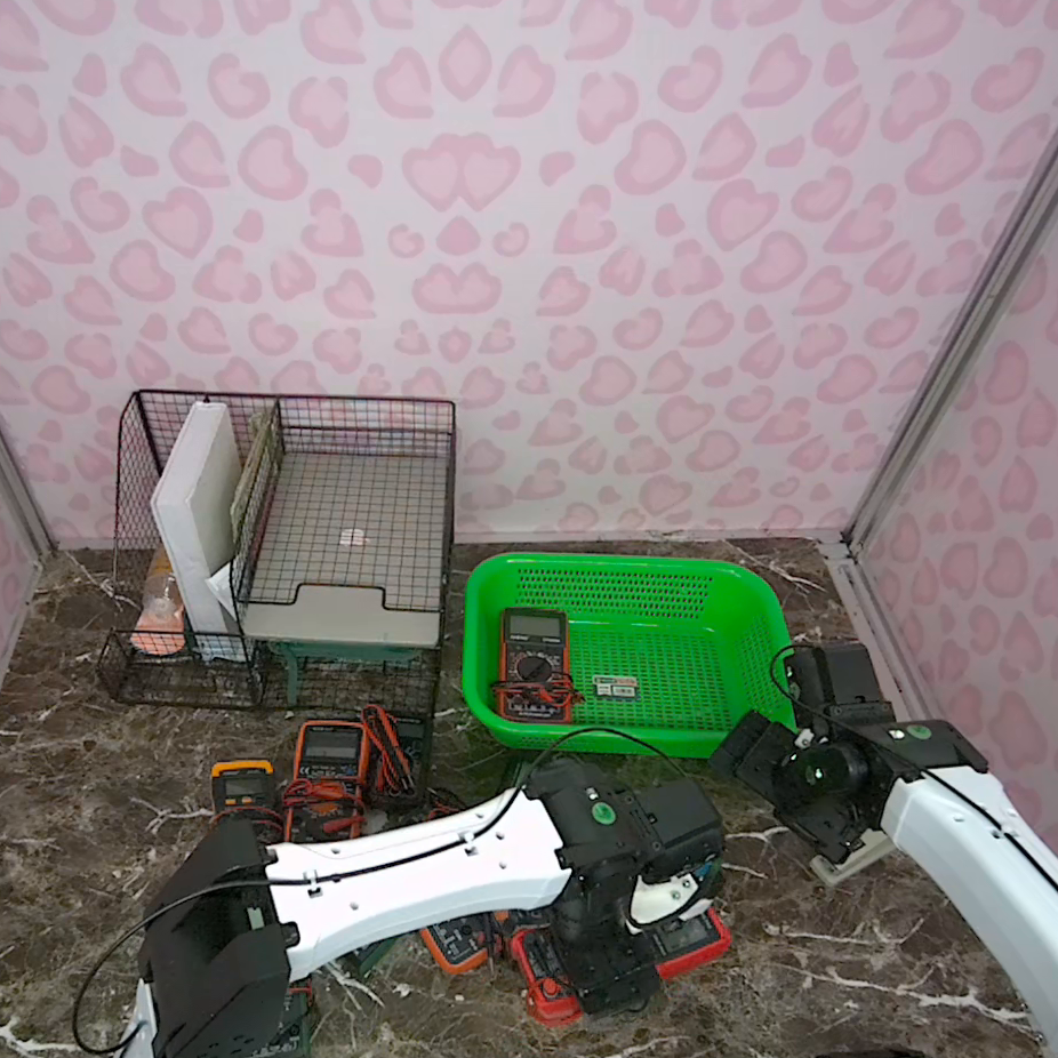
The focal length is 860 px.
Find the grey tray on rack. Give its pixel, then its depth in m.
(335, 535), 1.081 m
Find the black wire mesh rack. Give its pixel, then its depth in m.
(273, 550), 1.064 m
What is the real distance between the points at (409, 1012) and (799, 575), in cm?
78.8
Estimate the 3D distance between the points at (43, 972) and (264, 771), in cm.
29.4
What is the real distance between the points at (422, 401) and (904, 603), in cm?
72.7
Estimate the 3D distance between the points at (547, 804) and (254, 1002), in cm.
21.0
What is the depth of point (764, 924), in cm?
87.9
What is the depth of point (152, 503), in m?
0.900
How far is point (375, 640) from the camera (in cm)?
92.5
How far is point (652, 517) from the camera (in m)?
1.251
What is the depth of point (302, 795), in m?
0.934
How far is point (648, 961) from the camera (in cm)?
64.8
